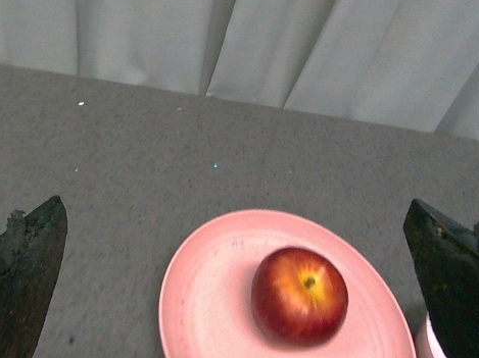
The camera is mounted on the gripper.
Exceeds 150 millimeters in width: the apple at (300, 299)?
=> No
